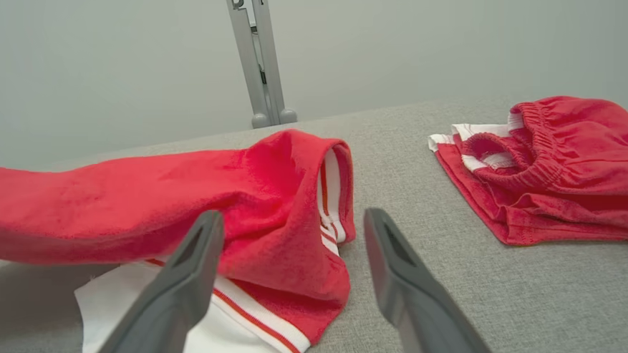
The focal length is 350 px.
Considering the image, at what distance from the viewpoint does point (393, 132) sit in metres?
0.420

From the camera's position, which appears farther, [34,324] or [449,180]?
[449,180]

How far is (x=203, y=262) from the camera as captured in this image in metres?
0.084

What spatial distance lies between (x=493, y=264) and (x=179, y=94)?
2.448 feet

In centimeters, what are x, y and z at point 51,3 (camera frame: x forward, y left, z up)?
(67.4, 53.7, 35.6)

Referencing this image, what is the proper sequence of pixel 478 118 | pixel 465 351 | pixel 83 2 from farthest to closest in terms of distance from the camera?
1. pixel 83 2
2. pixel 478 118
3. pixel 465 351

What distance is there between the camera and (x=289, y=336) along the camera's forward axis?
0.673 feet

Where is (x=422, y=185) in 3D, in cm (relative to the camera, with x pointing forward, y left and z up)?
(32.4, -9.5, -0.9)

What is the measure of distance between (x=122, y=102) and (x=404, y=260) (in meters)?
0.869

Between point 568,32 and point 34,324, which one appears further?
point 568,32

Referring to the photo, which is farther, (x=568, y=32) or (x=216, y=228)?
(x=568, y=32)

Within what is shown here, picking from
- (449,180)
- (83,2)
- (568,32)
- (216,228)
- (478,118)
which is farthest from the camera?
(568,32)

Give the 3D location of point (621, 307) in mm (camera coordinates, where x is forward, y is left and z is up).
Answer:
(219, -184, -79)

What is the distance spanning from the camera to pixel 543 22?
0.779 m

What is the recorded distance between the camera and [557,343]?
8.05 inches

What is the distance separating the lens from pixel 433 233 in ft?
0.906

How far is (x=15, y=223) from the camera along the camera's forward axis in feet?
0.594

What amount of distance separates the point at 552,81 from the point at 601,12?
0.505ft

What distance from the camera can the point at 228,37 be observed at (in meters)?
0.749

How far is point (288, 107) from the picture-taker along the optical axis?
847mm

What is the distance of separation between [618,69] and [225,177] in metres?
0.977

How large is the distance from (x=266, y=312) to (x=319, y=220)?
7.0cm

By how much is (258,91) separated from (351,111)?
0.226 m
